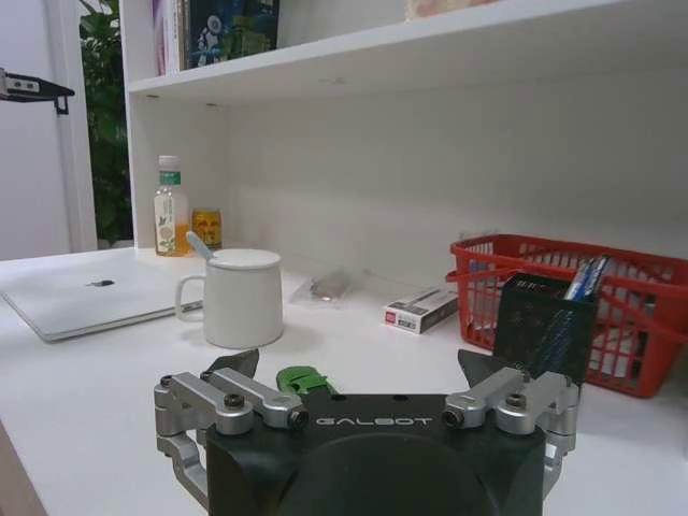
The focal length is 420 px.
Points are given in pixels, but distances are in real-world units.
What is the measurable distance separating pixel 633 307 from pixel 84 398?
0.48 meters

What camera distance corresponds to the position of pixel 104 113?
2.10 m

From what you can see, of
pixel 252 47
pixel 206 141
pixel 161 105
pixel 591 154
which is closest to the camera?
pixel 591 154

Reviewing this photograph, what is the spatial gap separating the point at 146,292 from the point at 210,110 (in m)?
0.58

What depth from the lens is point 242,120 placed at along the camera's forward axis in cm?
100.7

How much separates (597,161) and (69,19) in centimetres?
232.7

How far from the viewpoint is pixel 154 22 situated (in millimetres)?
868

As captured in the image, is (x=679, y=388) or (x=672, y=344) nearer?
(x=672, y=344)

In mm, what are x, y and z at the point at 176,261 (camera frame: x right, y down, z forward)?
(-321, 1, 834)

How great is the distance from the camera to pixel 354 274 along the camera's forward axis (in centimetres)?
79.8

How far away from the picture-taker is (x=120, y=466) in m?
0.28

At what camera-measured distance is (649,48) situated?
1.335 ft

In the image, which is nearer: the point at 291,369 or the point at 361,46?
the point at 291,369

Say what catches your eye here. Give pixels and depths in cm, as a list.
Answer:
- car (303, 378): 36.2 cm
- laptop (91, 296): 57.3 cm

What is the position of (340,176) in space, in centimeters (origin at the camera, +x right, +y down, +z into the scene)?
(0.3, -16.5, 82.1)

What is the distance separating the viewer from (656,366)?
1.244 feet

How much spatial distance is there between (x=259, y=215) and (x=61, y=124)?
162.4cm

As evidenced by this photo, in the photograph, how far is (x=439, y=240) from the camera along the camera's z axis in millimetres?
696
